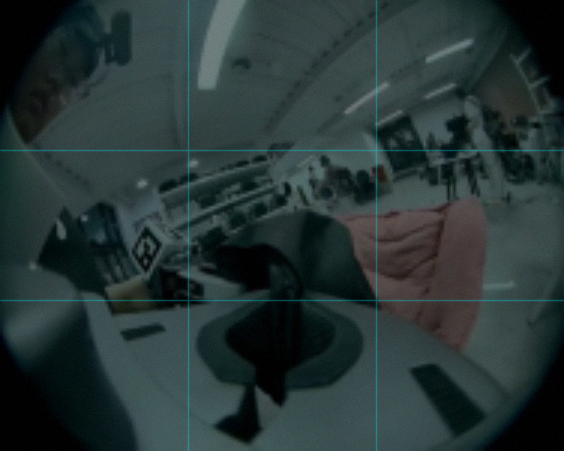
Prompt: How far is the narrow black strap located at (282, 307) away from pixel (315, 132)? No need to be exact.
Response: Straight line: 5.1 metres.

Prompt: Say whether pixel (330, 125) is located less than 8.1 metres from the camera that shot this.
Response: yes

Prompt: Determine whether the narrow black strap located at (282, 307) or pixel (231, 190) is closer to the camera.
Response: The closer one is the narrow black strap located at (282, 307).

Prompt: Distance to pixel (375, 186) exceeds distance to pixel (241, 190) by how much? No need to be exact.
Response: Roughly 1.7 metres.

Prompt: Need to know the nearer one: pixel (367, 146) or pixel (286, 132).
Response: Going with pixel (286, 132).

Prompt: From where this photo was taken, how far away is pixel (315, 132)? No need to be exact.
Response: The depth is 3.9 metres.

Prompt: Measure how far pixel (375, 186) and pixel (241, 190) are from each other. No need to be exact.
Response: Around 4.2 metres.

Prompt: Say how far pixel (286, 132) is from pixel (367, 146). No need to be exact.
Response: I get 2.9 metres.

